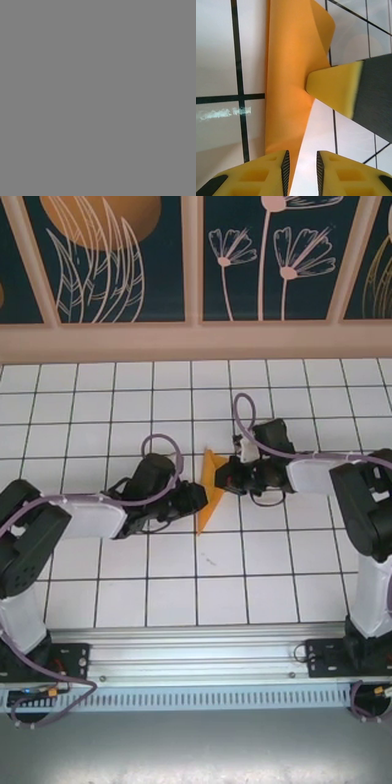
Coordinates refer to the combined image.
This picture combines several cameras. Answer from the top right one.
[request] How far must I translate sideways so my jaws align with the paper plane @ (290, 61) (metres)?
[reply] left: 0.010 metres
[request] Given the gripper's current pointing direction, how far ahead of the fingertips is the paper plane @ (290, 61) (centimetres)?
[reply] about 5.5 centimetres
